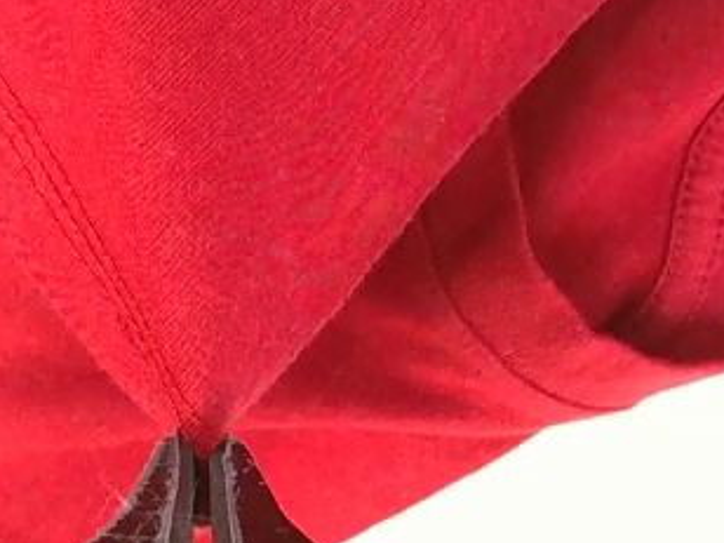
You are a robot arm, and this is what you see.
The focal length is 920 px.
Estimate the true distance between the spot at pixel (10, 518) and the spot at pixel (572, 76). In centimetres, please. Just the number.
15.6
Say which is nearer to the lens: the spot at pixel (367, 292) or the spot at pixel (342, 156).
spot at pixel (342, 156)
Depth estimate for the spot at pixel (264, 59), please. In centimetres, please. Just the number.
14.0
